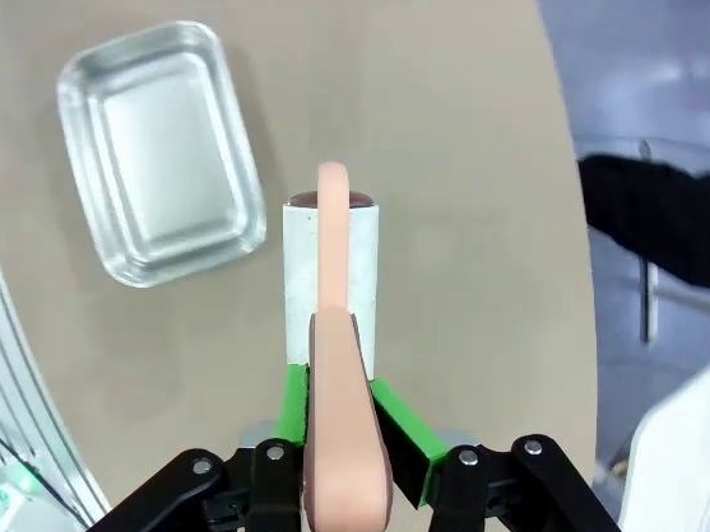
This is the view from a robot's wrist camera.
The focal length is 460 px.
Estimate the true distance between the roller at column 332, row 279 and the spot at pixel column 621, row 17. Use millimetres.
1881 millimetres

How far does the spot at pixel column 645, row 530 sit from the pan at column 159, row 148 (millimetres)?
1025 millimetres

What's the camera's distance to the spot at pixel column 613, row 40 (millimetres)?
1397 millimetres

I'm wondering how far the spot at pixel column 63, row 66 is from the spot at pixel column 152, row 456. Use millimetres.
369 millimetres

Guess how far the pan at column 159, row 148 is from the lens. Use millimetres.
354 millimetres

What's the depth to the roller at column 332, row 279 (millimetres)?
170 millimetres

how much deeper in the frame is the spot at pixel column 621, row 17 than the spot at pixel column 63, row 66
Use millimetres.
1079 millimetres

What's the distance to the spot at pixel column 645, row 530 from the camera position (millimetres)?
682 millimetres

